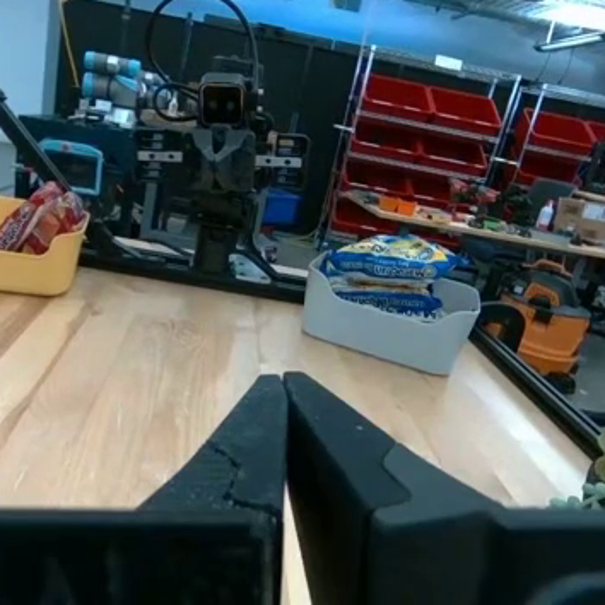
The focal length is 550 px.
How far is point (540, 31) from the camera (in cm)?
443.3
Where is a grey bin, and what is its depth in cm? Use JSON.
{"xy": [417, 342], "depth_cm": 60.1}
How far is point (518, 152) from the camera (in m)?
4.272
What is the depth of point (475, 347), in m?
0.720
